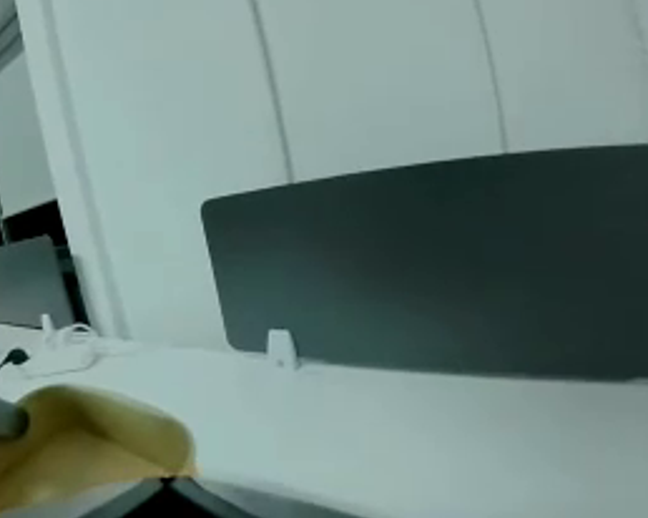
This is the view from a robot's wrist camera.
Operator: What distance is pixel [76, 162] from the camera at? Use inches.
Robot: Roughly 27.3 inches.
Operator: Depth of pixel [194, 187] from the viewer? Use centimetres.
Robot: Estimated at 64.5 centimetres.
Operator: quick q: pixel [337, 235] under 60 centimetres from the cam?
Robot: yes
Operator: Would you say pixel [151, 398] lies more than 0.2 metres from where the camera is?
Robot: yes
